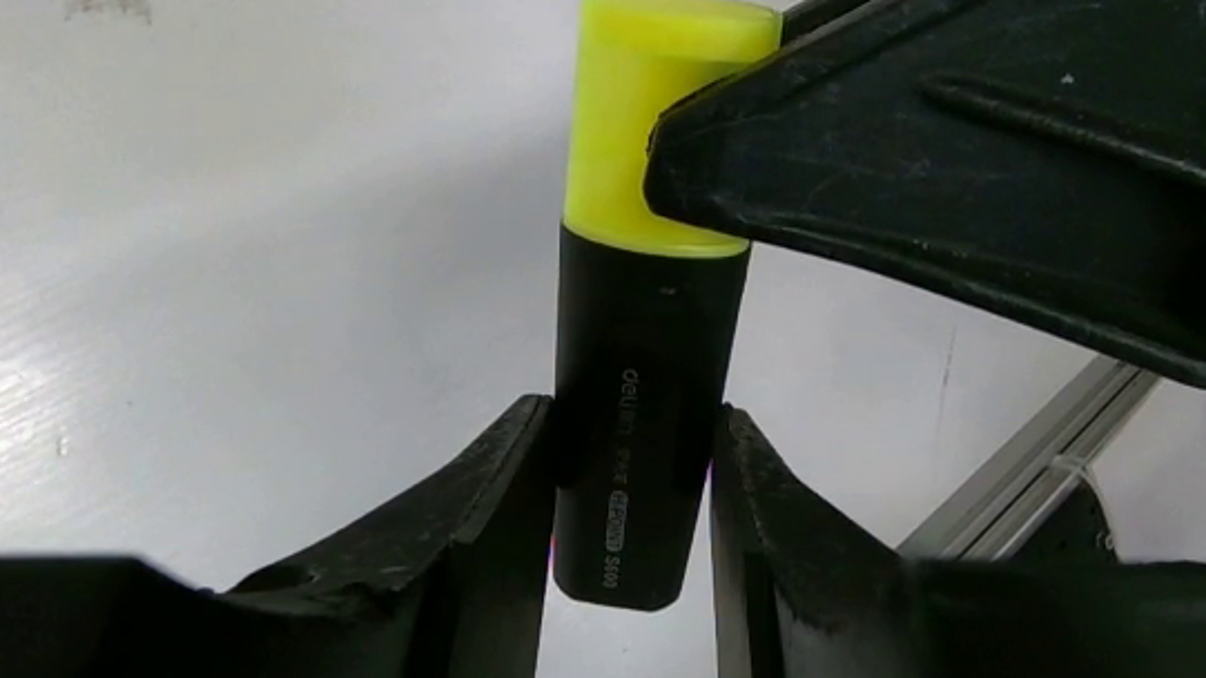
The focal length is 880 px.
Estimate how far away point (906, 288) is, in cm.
51.1
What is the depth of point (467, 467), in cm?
10.8
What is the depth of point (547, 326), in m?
0.38
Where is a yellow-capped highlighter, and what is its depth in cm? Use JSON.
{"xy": [649, 286], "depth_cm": 12.4}
